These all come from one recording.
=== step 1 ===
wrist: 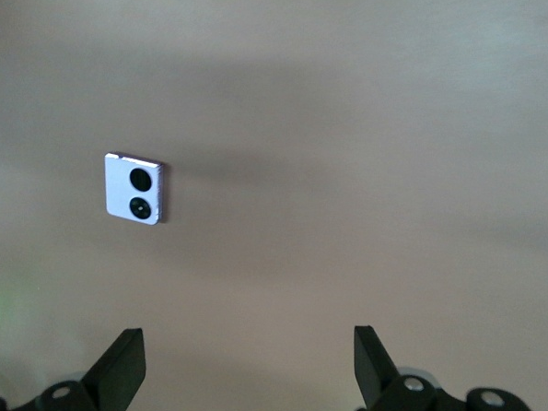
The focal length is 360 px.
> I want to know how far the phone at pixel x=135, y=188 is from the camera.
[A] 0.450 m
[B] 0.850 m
A
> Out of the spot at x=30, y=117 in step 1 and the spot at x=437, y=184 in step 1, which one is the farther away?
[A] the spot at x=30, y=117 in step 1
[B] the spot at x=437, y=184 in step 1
A
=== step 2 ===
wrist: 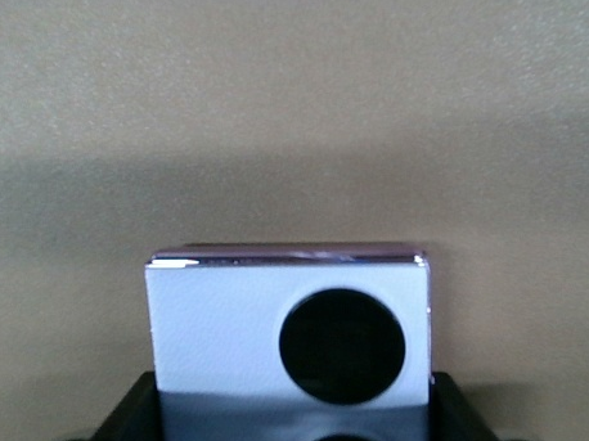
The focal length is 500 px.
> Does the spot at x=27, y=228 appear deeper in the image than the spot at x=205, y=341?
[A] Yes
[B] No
A
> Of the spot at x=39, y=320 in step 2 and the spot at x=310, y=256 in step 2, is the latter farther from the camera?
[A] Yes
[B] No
B
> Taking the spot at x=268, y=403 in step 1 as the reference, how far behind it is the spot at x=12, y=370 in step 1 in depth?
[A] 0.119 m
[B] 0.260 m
A
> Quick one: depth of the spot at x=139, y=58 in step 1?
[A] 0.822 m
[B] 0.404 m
B
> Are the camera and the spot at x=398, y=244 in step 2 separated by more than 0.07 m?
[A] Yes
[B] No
A
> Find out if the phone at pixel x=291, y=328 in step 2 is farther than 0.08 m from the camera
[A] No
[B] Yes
B
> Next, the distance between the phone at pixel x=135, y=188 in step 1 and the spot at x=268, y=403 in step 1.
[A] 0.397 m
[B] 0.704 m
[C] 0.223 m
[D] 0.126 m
A
